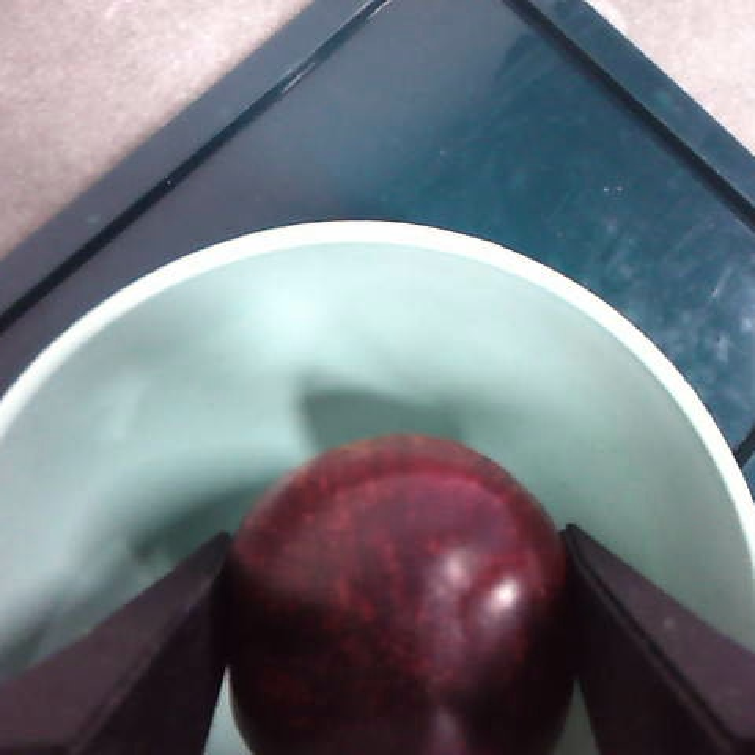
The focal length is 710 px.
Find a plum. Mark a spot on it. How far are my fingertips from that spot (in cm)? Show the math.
Where the fingertips would meet: pixel (408, 549), depth ~ 12.3 cm
Plum: pixel (398, 604), depth ~ 9.1 cm
Ahead = object depth - fingertip depth = 9.1 - 12.3 = -3.2 cm
Right of the fingertips ~ -0.1 cm
Down from the fingertips ~ -0.1 cm
Straight-line distance = sqrt(ahead**2 + right**2 + down**2) = sqrt((-3.2)**2 + (-0.1)**2 + (-0.1)**2) = 3.2 cm
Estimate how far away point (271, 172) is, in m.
0.175
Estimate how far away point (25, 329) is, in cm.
15.9
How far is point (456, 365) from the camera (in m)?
0.142
